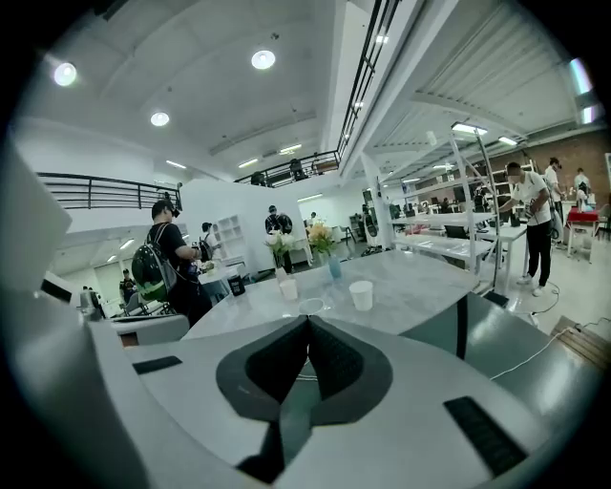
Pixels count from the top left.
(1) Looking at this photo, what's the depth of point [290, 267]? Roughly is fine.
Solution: Its depth is about 368 centimeters.
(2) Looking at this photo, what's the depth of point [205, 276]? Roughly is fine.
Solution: Its depth is about 158 centimeters.
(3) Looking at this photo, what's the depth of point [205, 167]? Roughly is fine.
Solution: Its depth is about 464 centimeters.
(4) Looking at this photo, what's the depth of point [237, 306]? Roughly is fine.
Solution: Its depth is about 66 centimeters.
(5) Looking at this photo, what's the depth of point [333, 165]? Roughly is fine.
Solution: Its depth is about 504 centimeters.
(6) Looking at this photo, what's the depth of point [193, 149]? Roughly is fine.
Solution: Its depth is about 407 centimeters.
